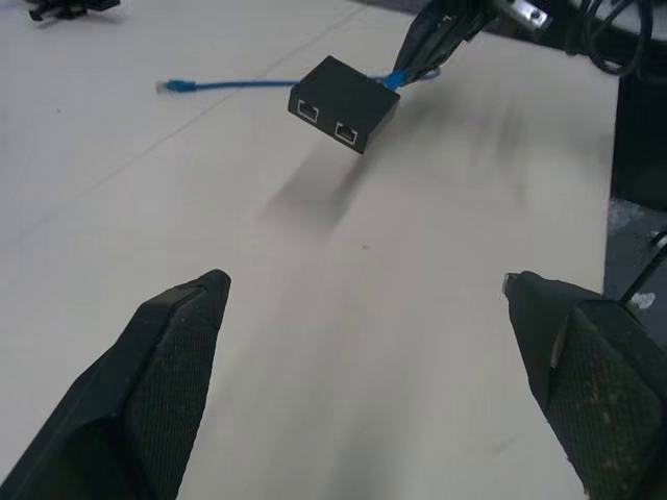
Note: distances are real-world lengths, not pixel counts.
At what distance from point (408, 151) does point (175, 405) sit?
350 millimetres

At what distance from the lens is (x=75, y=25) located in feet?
1.626

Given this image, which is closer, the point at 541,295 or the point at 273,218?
the point at 541,295

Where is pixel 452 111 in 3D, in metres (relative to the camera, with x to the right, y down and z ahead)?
(0.128, -0.151, 0.441)

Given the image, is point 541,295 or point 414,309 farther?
point 414,309

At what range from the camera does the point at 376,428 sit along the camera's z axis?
21.3 centimetres

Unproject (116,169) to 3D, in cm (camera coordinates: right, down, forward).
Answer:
(-17.8, -6.8, 33.4)

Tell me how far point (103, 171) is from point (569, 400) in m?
0.357

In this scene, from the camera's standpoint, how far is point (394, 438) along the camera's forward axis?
0.693 ft

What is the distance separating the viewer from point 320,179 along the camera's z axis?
34.9 centimetres

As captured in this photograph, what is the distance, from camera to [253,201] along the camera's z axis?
12.77 inches

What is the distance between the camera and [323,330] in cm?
25.1

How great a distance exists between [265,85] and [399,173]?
0.194 metres

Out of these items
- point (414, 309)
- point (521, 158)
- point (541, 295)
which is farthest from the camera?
point (521, 158)

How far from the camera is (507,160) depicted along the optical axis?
0.389 metres

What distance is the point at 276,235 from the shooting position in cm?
30.2

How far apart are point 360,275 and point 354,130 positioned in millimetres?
98

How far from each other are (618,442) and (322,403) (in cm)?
17.0

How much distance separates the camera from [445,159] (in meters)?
0.381

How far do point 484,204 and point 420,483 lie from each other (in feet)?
0.746

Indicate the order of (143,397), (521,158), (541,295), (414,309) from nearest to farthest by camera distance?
(143,397)
(541,295)
(414,309)
(521,158)

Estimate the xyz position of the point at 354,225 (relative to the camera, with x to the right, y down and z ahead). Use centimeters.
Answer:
(1.6, -2.0, 31.6)

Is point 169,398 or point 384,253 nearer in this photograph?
point 169,398
